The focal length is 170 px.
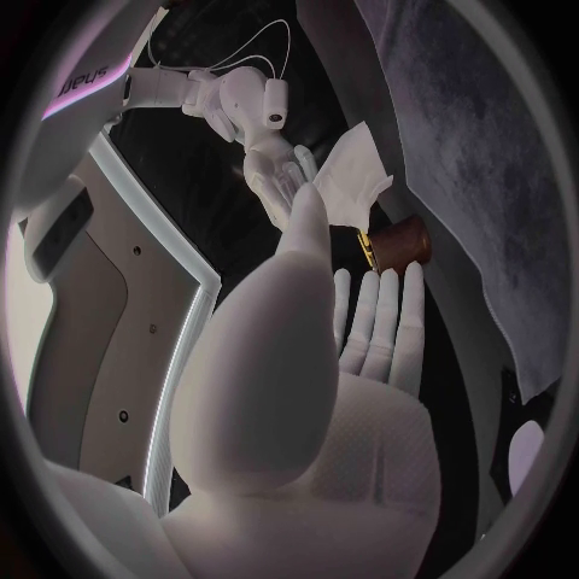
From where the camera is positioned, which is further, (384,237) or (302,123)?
(302,123)

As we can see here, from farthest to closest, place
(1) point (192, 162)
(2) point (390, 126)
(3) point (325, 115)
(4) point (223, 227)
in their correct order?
(4) point (223, 227)
(1) point (192, 162)
(3) point (325, 115)
(2) point (390, 126)

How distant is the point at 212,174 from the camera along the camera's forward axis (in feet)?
3.460

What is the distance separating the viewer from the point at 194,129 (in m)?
0.820

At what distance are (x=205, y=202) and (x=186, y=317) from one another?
855 mm

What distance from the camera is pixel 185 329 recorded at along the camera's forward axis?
1278mm

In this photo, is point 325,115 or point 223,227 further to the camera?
point 223,227

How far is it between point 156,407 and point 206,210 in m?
1.407

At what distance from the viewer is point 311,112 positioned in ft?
2.469

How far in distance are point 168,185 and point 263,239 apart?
3.239 feet

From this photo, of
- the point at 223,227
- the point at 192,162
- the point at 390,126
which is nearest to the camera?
the point at 390,126

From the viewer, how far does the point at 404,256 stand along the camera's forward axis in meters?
0.265

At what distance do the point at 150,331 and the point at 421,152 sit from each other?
165.5 cm

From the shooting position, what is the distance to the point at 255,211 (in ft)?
4.116

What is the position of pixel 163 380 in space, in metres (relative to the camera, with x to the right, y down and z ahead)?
(-1.058, 0.594, 1.026)

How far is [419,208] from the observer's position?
23.9 centimetres

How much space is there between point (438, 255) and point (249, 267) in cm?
149.4

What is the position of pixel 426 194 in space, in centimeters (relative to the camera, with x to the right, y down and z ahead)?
(21.3, -12.2, 19.0)

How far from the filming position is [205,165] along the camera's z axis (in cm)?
100.9

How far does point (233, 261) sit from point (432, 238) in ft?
5.436

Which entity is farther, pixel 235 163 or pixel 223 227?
pixel 223 227

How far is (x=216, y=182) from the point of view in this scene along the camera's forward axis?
43.31 inches

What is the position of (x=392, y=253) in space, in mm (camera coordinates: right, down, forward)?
(190, -56, 272)
